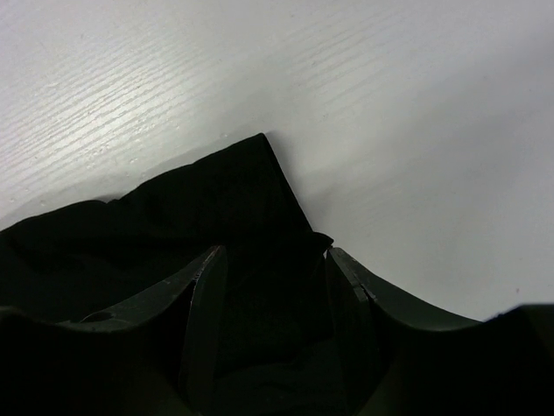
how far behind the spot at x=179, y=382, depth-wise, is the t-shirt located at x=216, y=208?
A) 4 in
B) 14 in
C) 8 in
A) 4 in
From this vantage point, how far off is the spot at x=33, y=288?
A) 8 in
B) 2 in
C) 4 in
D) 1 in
A) 8 in
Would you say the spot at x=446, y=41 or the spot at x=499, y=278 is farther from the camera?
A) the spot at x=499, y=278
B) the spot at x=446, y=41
A) the spot at x=499, y=278
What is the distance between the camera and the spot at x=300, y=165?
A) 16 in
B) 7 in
B) 7 in
